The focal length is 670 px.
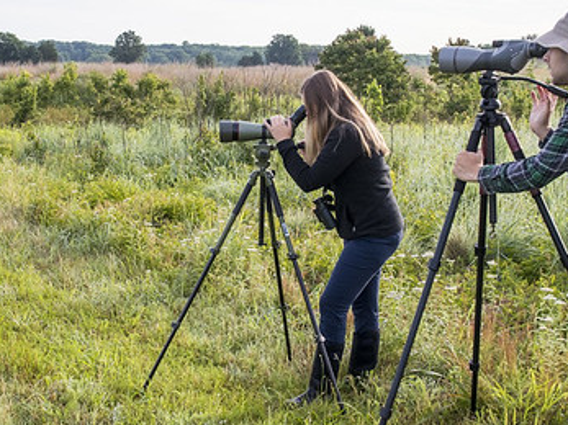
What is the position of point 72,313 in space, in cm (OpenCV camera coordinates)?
(-171, 81, 525)

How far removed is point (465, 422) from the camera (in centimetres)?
363

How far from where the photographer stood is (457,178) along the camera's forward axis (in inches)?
126

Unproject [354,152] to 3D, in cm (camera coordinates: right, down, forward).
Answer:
(37, -32, 361)

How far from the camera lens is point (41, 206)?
25.5ft

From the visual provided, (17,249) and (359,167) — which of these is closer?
(359,167)

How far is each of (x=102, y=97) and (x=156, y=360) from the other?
12.8 m

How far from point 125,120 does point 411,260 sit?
10.5m

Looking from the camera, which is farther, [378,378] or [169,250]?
[169,250]

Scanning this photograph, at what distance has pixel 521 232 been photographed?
6.16 metres

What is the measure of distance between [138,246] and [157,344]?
6.43 feet

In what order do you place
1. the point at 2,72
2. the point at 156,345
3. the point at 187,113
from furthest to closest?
the point at 2,72 → the point at 187,113 → the point at 156,345

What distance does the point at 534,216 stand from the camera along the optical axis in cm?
656

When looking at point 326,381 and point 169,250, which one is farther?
point 169,250

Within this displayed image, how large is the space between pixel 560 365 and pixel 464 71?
1.85 meters

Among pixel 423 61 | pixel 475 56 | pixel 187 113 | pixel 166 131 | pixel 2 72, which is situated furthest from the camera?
pixel 423 61

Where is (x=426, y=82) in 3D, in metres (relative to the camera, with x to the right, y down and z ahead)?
(4.74, -4.41, 22.96)

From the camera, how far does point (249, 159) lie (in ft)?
32.5

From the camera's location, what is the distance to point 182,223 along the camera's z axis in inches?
286

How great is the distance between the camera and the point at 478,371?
3694mm

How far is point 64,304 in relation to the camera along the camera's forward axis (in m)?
5.36

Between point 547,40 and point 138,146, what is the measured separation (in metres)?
8.59

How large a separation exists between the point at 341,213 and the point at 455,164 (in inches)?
33.7
